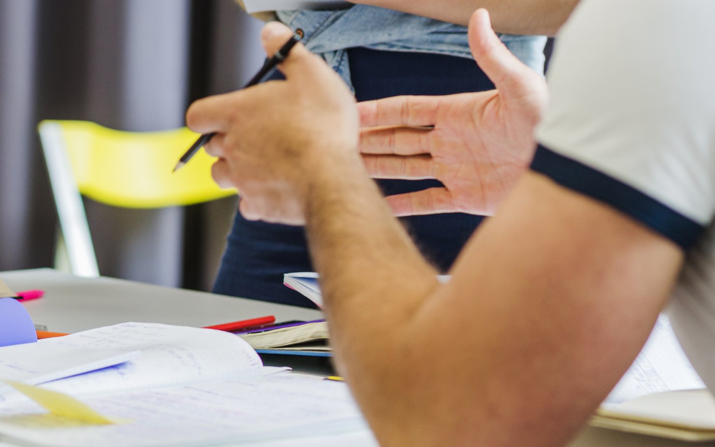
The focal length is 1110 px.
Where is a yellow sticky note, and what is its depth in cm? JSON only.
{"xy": [62, 403], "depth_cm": 78.3}
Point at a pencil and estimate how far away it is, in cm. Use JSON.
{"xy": [251, 83], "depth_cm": 93.5}
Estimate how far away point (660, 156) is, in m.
0.657
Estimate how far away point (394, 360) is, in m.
0.704
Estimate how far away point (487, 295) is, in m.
0.679
